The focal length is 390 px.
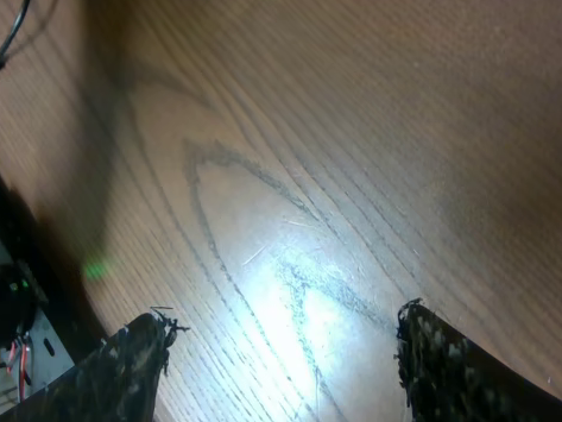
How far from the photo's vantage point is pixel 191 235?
26.8 centimetres

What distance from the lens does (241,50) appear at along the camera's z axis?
0.817 ft

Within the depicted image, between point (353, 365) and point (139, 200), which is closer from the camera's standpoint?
point (353, 365)

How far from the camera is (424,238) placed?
20.7 centimetres

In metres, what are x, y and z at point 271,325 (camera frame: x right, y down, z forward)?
(-0.006, 0.072, 0.245)

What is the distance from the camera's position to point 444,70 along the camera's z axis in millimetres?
201

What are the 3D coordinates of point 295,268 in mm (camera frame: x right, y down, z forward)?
(9, 35, 238)

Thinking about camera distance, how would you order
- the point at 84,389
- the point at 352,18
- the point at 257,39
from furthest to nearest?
the point at 257,39, the point at 352,18, the point at 84,389

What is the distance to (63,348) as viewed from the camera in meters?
0.28

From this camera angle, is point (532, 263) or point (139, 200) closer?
point (532, 263)

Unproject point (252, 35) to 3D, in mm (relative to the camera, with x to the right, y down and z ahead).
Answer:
(-18, -113, 246)

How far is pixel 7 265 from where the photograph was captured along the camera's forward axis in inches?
12.16

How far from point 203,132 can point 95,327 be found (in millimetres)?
183

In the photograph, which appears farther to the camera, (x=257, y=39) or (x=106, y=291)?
(x=106, y=291)

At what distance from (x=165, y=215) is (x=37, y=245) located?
149 millimetres

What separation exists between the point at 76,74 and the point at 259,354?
265 mm

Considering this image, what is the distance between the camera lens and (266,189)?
0.801 feet

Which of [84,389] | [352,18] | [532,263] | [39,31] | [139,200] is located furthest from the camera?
[39,31]

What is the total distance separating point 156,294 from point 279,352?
10.3cm

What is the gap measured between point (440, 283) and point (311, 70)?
0.14 metres

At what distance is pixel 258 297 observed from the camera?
0.25 metres

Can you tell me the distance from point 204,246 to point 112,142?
116 millimetres

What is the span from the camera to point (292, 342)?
0.784 feet
